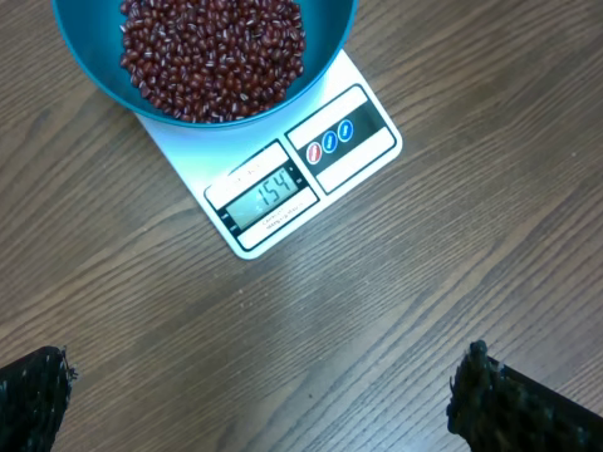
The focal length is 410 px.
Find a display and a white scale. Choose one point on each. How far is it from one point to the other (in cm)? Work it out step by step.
Display: at (256, 202), depth ~ 30.2 cm
White scale: at (268, 170), depth ~ 30.0 cm
Offset in the image plane ~ 2.5 cm
Depth offset = 30.2 - 30.0 = 0.2 cm
Total distance = sqrt(offset in the image plane**2 + depth offset**2) = sqrt(2.5**2 + 0.2**2) = 2.5 cm
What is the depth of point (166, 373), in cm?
31.3
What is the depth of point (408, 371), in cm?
31.7
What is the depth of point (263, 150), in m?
0.299
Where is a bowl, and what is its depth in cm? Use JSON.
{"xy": [92, 19], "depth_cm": 25.1}
